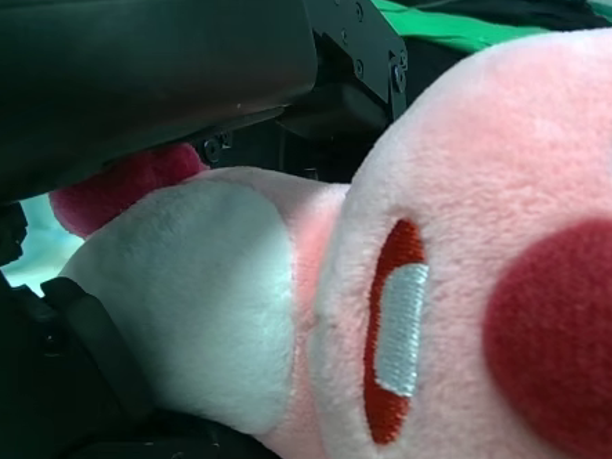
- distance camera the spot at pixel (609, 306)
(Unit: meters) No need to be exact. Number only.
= 0.05
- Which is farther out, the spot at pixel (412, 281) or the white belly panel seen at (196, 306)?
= white belly panel seen at (196, 306)
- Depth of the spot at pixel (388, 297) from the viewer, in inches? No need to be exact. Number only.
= 3
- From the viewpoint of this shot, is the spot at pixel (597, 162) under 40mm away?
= no
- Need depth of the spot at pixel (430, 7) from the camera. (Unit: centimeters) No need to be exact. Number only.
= 89
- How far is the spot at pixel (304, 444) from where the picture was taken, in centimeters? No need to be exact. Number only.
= 9
